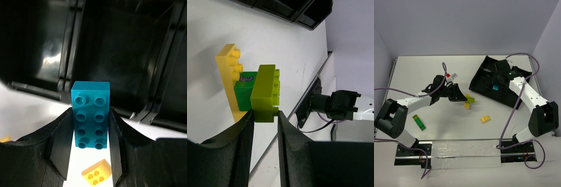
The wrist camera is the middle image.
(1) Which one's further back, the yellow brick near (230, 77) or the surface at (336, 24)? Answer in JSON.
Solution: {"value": "surface at (336, 24)"}
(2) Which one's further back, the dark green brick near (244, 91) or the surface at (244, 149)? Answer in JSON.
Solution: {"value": "dark green brick near (244, 91)"}
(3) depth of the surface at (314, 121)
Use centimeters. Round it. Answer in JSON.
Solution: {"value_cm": 64}
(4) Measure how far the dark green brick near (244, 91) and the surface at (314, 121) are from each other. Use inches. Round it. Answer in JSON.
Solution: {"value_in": 21}
